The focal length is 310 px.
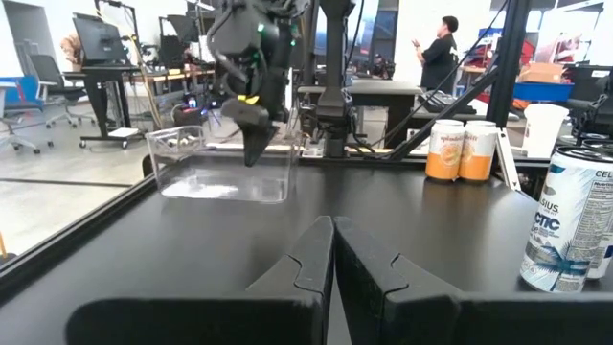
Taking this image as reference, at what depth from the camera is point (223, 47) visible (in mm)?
365

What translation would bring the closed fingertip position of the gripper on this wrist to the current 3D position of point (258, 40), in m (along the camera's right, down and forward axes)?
(-0.073, -0.187, 0.274)

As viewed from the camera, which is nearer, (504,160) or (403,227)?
(403,227)

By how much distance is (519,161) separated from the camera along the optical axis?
2.565 feet

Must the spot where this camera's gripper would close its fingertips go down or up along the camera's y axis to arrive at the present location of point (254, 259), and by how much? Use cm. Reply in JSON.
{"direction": "down", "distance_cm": 8.7}

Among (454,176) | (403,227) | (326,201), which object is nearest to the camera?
(403,227)

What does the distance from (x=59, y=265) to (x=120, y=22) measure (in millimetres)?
4796

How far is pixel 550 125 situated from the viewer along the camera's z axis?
3.466 metres

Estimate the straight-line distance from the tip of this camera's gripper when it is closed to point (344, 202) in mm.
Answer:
446

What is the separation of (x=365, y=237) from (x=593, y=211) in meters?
0.336

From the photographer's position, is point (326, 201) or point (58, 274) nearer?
point (58, 274)

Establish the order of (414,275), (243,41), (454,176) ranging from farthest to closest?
1. (454,176)
2. (243,41)
3. (414,275)

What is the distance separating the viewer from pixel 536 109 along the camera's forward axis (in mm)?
3496

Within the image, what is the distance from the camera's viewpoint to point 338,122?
2.348 feet

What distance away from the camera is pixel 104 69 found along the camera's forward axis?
3.740 m

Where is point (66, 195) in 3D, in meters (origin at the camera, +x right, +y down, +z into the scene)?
(-2.217, 0.184, 2.805)

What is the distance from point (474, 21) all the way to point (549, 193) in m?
4.388

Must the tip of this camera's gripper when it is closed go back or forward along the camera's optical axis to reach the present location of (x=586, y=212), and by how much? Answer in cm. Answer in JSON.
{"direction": "forward", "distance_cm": 19.0}

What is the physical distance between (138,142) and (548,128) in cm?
534.1

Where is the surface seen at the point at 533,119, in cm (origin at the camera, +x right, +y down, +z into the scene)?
(257.5, -64.7, 351.7)

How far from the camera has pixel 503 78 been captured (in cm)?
70.1

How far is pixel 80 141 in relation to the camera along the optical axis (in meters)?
4.452

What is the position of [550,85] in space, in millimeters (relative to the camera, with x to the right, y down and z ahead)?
(3360, -1254, 4275)

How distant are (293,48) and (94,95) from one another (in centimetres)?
438.7

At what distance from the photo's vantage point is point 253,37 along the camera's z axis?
36.9cm

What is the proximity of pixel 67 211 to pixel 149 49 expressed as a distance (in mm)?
2683

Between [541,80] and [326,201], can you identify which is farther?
[541,80]
